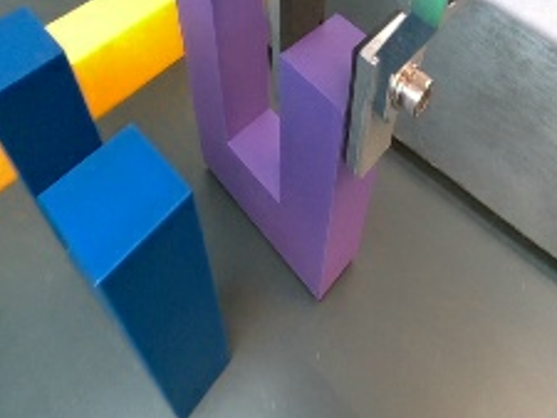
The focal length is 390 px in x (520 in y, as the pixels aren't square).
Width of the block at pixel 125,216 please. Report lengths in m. roughly 0.031m
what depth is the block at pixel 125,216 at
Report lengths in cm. roughly 10.3cm
